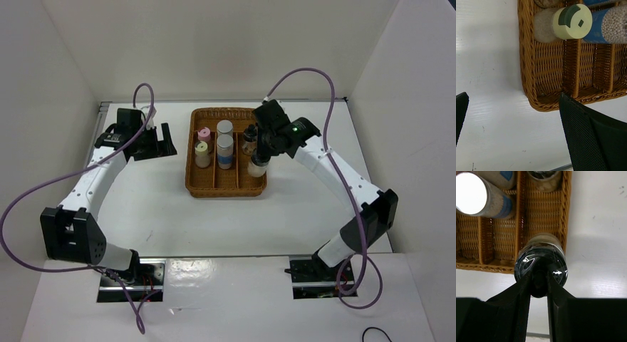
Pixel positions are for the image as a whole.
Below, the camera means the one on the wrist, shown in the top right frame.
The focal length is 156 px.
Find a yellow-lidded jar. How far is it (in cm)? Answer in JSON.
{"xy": [572, 22], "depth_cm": 21.1}
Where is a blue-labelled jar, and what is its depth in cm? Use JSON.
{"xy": [618, 24], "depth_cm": 22.1}
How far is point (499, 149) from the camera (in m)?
0.350
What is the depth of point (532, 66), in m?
0.269
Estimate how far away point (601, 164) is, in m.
0.073
